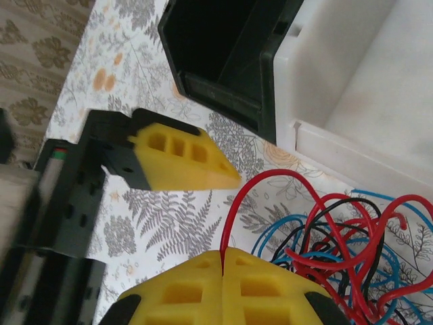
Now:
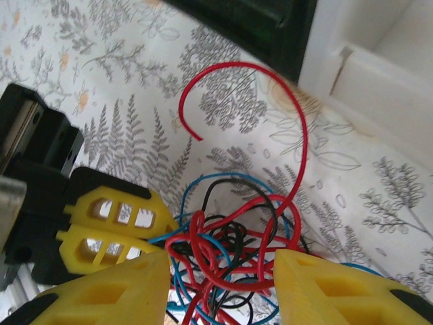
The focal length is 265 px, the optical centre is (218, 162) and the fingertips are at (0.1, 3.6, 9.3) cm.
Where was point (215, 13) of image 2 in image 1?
[223, 105]
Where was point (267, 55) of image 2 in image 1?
[256, 129]
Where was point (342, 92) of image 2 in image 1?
[302, 148]
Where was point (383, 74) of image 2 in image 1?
[320, 135]
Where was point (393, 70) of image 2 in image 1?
[324, 133]
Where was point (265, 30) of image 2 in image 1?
[253, 114]
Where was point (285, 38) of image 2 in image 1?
[263, 118]
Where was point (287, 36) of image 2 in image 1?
[264, 117]
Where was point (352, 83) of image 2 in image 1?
[305, 142]
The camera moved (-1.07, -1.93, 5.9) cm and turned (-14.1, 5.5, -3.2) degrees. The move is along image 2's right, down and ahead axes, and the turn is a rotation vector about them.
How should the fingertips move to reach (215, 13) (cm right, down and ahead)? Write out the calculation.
Match in image 1: (223, 105)
Lens distortion: small
Without the rotation = (223, 105) rotated by (14.1, -5.5, 3.2) degrees = (202, 31)
Disparity in y = 31 - 13 = 18 px
Pixels from centre = 31 - 162 = -131 px
Depth = (focal length * move down - pixels from centre * move ahead) / disparity = (265 * (-1.93) - (-131) * 5.9) / 18 = (-511.45 - (-772.9)) / 18 = 261.45 / 18 = 14.5 cm
Right of the camera = (x - centre x) * depth / focal length = (215 - 218) * 14.5 / 265 = -0.2 cm
Down from the camera = (y - centre y) * depth / focal length = (13 - 162) * 14.5 / 265 = -8.2 cm
Offset = (right, down, depth) - fingertips = (-0.2, -8.2, 14.5) - (0.1, 3.6, 9.3) = (-0.3, -11.8, 5.2) cm
Between the fingers? no
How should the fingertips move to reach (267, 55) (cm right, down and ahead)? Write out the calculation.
Match in image 1: (256, 129)
Lens distortion: small
Without the rotation = (256, 129) rotated by (14.1, -5.5, 3.2) degrees = (236, 62)
Disparity in x = 236 - 267 = -31 px
Pixels from centre = 236 - 218 = 18 px
Depth = (focal length * move right - pixels from centre * move ahead) / disparity = (265 * (-1.07) - 18 * 5.9) / (-31) = (-283.55 - 106.2) / (-31) = -389.75 / (-31) = 12.6 cm
Right of the camera = (x - centre x) * depth / focal length = (267 - 218) * 12.6 / 265 = 2.3 cm
Down from the camera = (y - centre y) * depth / focal length = (55 - 162) * 12.6 / 265 = -5.1 cm
Offset = (right, down, depth) - fingertips = (2.3, -5.1, 12.6) - (0.1, 3.6, 9.3) = (2.2, -8.7, 3.3) cm
Between the fingers? no
